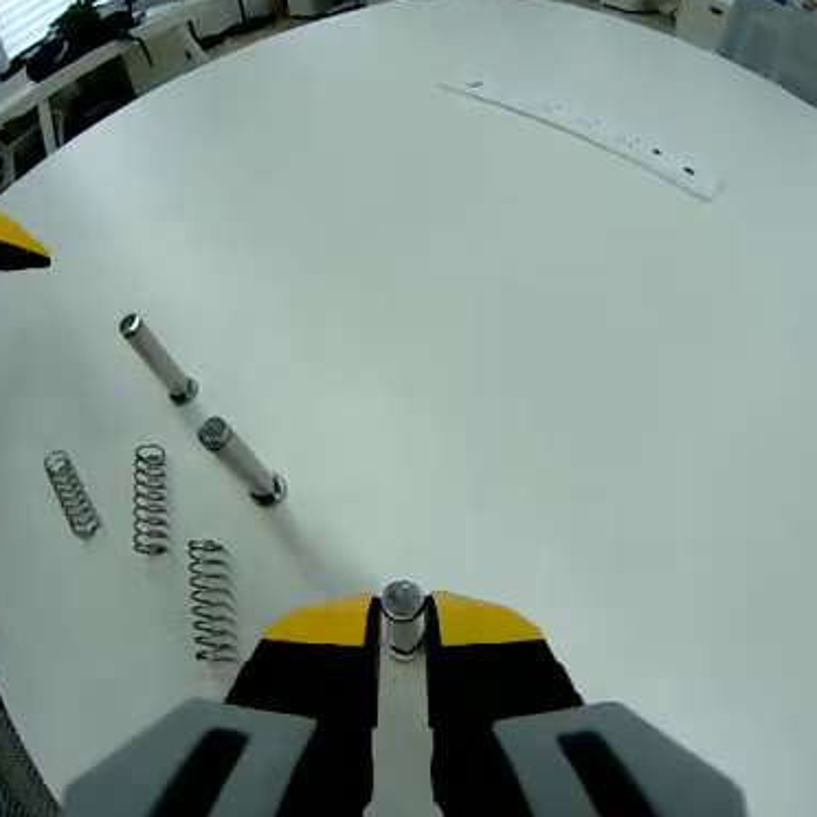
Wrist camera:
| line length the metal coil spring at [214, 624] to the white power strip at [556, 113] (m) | 0.474 |
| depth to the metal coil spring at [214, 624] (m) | 0.164 |
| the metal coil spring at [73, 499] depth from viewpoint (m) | 0.196 |
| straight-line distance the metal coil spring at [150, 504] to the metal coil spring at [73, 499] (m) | 0.054 |
